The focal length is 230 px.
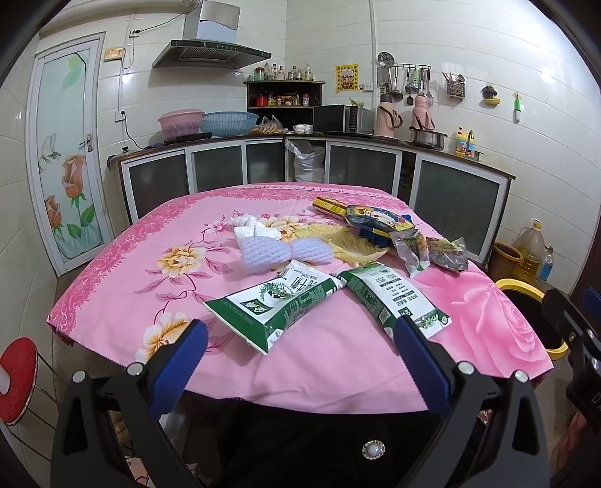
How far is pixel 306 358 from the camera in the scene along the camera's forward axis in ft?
0.697

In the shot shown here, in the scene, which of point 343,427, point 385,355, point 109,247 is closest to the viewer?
point 343,427

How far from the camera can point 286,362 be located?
207 millimetres

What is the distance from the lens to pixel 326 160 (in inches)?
66.63

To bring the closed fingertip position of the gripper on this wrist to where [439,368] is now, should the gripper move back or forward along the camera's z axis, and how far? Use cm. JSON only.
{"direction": "back", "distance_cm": 6.4}

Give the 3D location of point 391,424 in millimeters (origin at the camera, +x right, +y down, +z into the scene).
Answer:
(89, 165, 167)

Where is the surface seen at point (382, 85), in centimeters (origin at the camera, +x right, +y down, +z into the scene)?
(73.4, -152.2, 155.8)

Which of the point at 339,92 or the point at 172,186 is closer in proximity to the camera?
the point at 172,186

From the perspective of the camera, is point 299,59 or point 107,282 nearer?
point 107,282

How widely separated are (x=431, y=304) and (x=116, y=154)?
2.093m

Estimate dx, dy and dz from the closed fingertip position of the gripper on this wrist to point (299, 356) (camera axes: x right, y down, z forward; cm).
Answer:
(0.0, 6.5, 8.3)

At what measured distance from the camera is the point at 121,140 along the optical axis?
1.239 metres

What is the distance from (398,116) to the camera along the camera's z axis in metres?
1.515

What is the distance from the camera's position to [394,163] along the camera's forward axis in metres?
1.365

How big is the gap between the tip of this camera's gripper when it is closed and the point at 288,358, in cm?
10.5

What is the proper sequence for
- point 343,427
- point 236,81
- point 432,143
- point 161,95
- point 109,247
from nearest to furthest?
point 343,427 → point 109,247 → point 432,143 → point 161,95 → point 236,81

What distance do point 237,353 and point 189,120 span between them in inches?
65.55

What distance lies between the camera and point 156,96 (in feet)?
4.286

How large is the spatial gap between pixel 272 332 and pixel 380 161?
1535 mm

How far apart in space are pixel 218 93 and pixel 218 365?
94.22 inches

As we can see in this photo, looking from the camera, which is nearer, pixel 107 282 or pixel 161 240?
pixel 107 282

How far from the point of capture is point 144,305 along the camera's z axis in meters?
0.259

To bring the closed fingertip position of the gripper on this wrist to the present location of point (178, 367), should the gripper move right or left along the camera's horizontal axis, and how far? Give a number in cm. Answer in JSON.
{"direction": "left", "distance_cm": 5.0}

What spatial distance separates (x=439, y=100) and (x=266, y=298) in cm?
206.7

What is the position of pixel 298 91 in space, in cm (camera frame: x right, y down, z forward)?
(-2.9, -181.2, 208.0)

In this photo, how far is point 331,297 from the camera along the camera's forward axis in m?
0.299

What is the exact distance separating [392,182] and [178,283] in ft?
4.868
